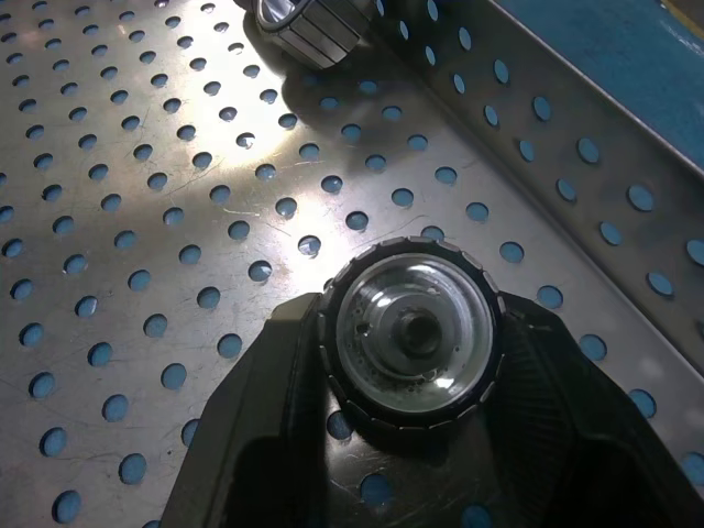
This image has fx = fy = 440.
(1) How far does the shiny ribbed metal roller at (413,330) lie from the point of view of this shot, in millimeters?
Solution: 88 mm
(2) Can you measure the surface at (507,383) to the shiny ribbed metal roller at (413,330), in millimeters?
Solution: 21 mm
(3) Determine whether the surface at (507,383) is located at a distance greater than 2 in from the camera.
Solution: Yes
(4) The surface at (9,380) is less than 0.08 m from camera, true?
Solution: No
